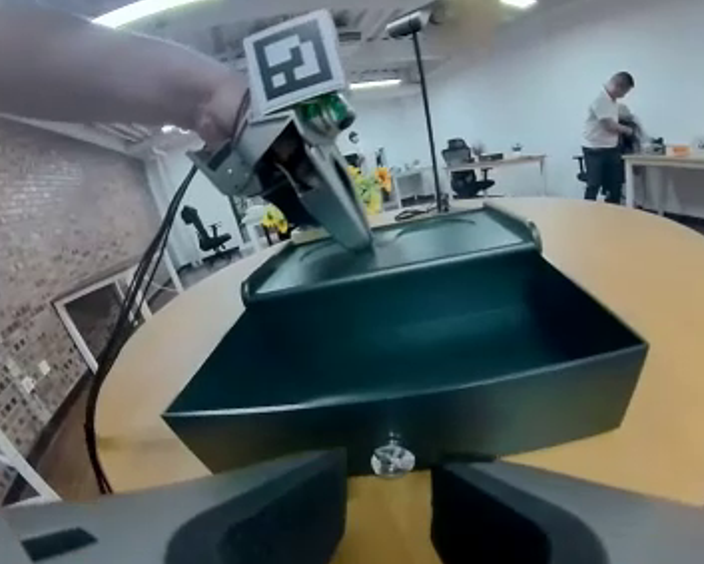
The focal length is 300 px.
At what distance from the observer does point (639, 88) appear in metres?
1.988

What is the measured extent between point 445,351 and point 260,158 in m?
0.217

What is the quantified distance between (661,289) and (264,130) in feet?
1.207

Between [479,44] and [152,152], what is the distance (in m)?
5.495

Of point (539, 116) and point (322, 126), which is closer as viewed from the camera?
point (322, 126)

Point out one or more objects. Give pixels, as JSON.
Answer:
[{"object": "small knob", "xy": [391, 457]}]

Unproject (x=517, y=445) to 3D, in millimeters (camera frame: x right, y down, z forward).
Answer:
(74, 74, 113)

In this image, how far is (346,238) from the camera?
271 millimetres

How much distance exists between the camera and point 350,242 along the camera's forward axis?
274 millimetres

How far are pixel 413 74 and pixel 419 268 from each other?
253.07 inches

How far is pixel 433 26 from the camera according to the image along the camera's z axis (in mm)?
4076

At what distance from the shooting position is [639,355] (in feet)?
0.292

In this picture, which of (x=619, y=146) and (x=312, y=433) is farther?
(x=619, y=146)

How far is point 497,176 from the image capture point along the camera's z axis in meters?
4.105

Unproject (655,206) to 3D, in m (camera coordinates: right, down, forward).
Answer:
(2.986, -0.839, 2.120)

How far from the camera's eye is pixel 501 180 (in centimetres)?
404.9

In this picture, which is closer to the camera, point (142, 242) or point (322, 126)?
point (322, 126)

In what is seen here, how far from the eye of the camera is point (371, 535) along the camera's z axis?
10.3 cm
